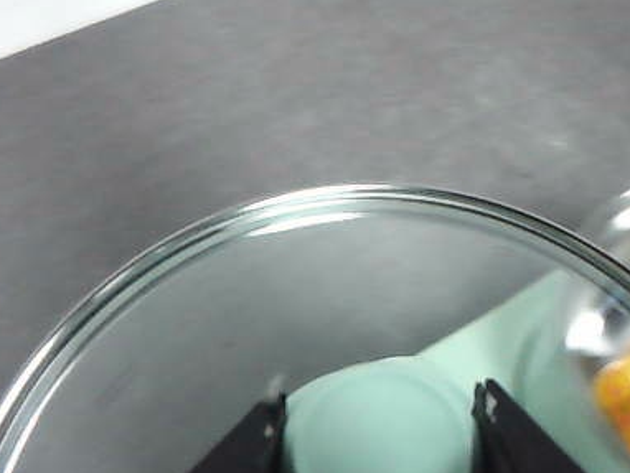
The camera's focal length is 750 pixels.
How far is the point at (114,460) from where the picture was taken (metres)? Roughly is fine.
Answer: Approx. 0.15 m.
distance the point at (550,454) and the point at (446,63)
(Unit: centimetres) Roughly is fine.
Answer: Approx. 49 cm.
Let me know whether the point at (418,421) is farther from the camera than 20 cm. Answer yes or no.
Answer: No.
